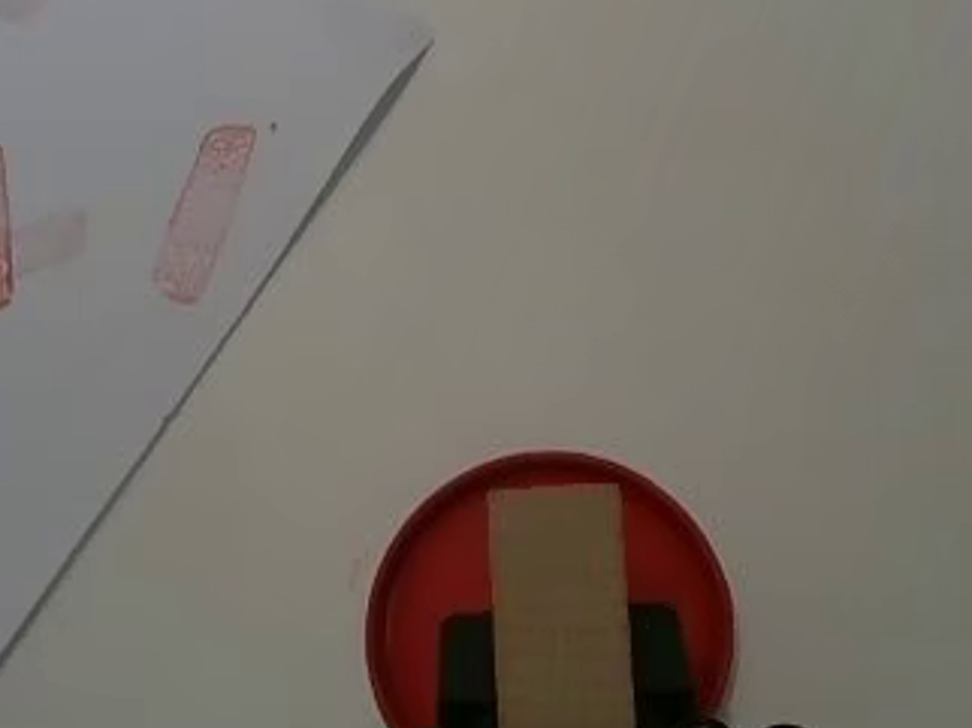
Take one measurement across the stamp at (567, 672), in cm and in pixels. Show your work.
True size ≈ 1.7 cm
Edge pixels: (497, 676), (633, 670)
Size in the image = √((633 - 497)² + (676 - 670)²) = 136 px
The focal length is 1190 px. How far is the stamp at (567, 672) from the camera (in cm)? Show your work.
Distance = focal length × true size / size in the image = 1190 × 1.7 / 136 = 14.9 cm
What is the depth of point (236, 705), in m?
0.21
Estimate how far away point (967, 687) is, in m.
0.20
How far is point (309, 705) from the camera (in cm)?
21.2
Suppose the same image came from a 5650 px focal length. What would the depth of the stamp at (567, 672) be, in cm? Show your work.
Distance = focal length × true size / size in the image = 5650 × 1.7 / 136 = 70.6 cm
